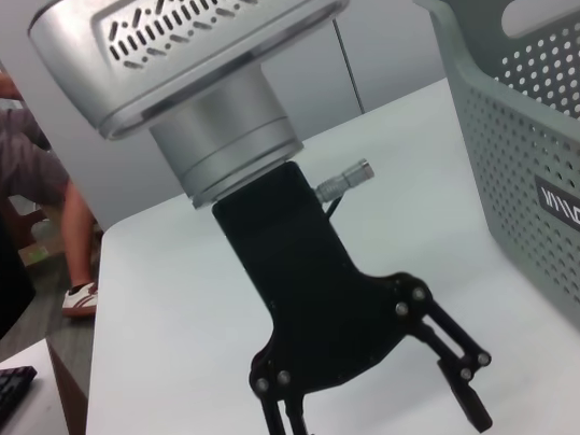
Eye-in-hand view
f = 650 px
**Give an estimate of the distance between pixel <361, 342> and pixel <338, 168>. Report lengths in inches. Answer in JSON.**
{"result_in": 16.2}

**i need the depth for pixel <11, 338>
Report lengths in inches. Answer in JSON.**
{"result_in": 82.2}

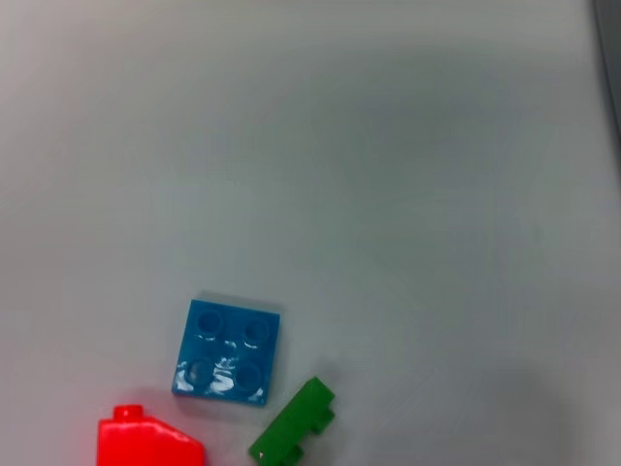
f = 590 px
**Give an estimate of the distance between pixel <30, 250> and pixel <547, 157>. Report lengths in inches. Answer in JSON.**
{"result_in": 8.1}

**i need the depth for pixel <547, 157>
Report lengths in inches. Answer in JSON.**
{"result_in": 9.9}

